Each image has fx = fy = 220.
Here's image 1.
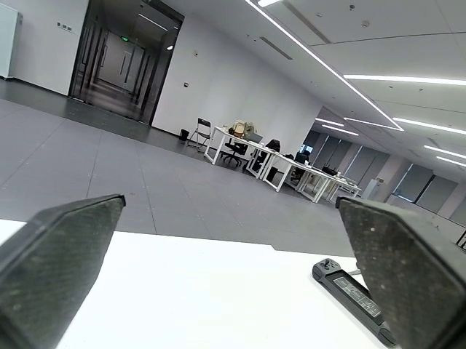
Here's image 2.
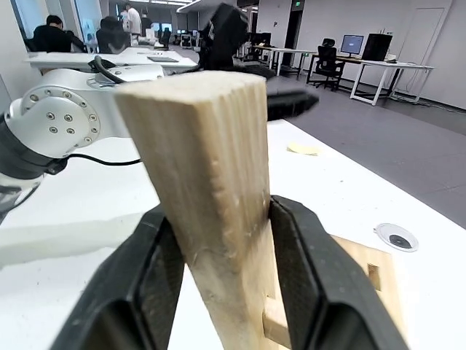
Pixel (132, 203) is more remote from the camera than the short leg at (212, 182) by 29 cm.
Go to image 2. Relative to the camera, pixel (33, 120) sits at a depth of 18 cm.
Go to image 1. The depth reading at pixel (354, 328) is 46 cm.
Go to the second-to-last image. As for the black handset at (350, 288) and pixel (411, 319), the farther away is the black handset at (350, 288).
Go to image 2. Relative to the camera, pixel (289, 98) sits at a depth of 17 cm.
